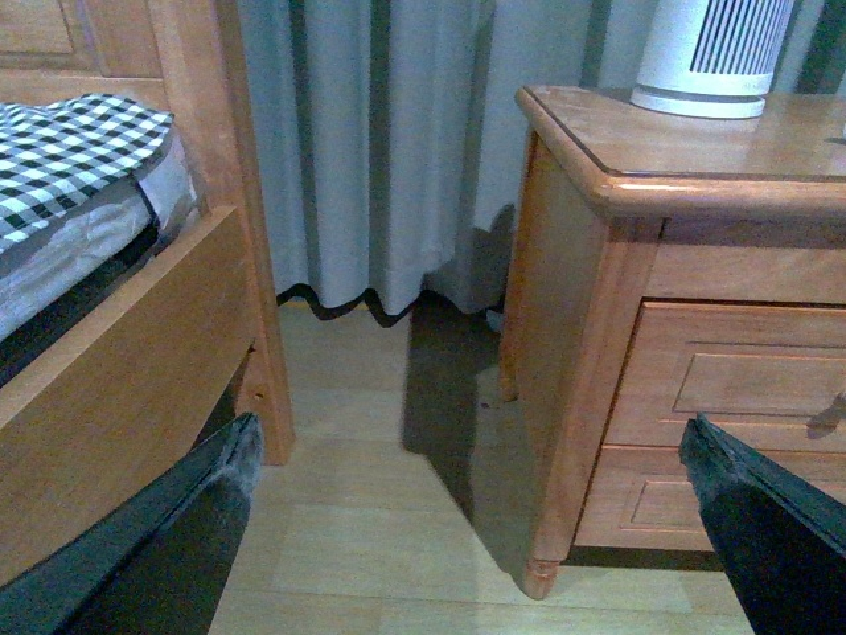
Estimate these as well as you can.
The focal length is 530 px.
Input: How far away is the black-and-white checked cover at 66,147 from the hand's fingertips? Reply in plain English.
Output: From the fingertips, the distance to the black-and-white checked cover at 66,147 comes to 0.409 meters.
